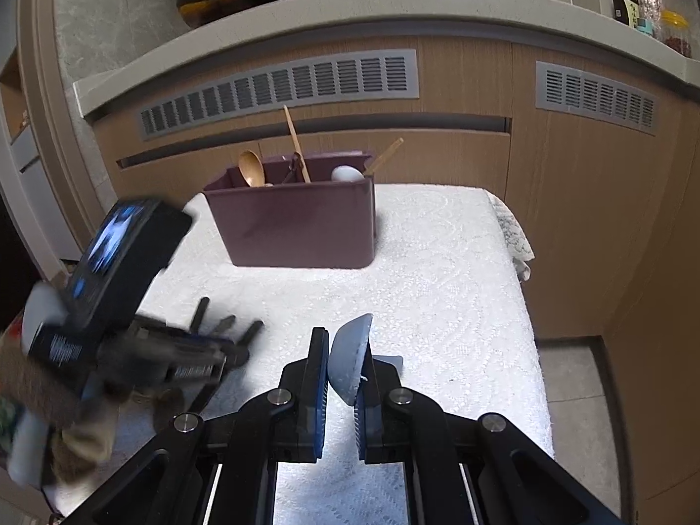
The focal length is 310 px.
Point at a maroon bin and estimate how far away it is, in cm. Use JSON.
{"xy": [320, 224], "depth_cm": 30.8}
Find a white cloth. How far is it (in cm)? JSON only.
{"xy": [441, 286], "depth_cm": 29.8}
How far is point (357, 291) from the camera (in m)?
0.31
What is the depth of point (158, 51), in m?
0.40
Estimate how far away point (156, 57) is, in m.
0.41
